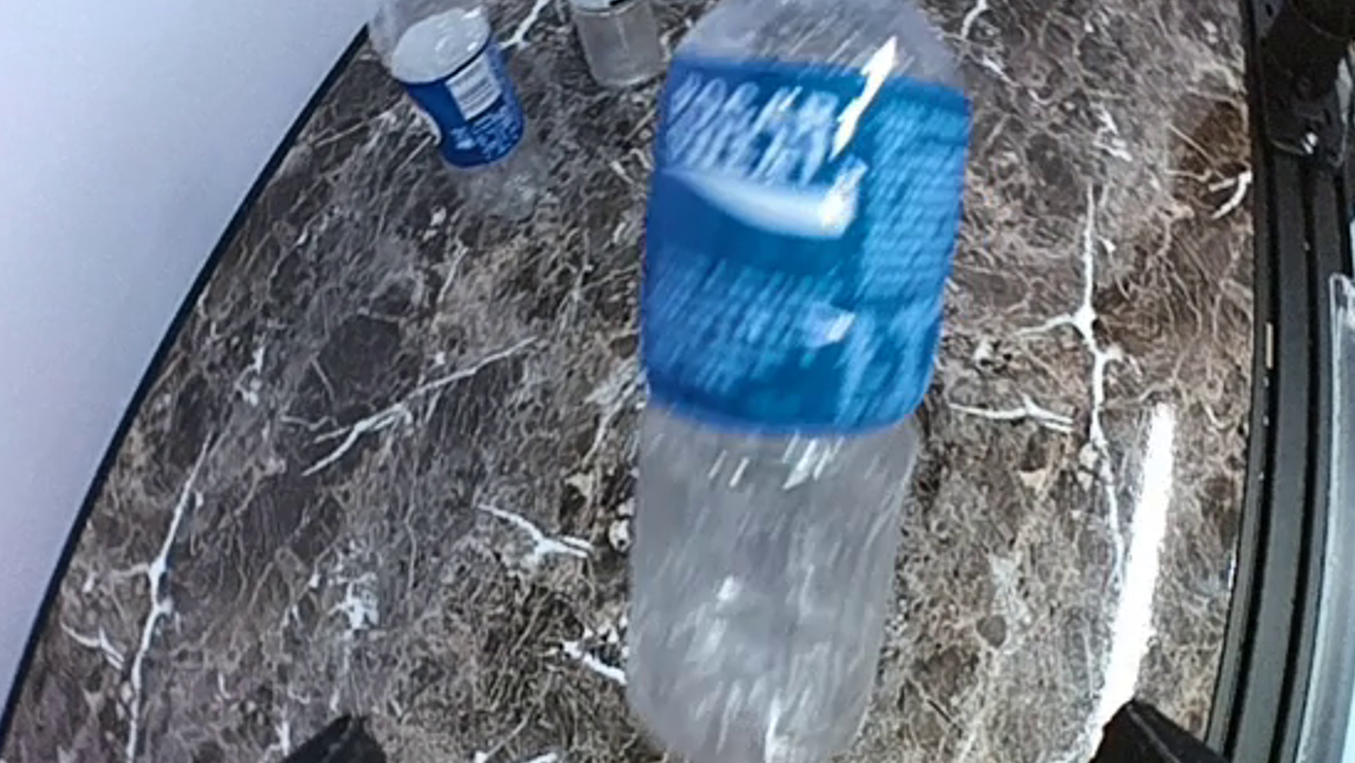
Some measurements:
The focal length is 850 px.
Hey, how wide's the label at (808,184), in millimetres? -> About 56 millimetres
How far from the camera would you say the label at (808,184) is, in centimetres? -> About 13.8 centimetres
